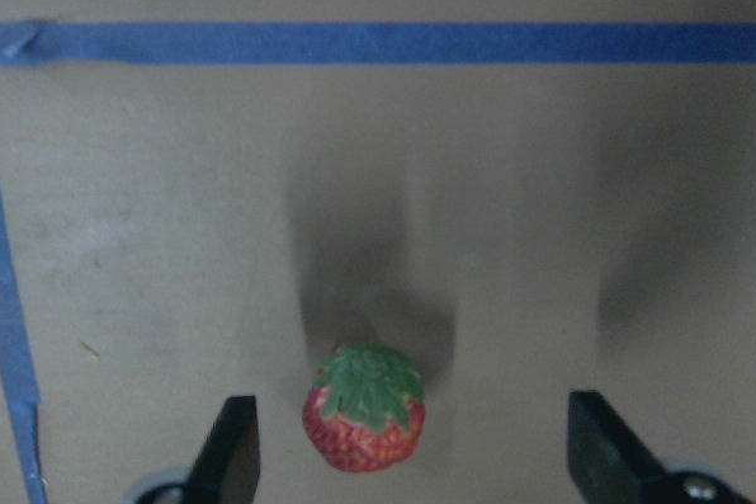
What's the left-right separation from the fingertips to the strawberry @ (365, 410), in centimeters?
1.2 cm to the left
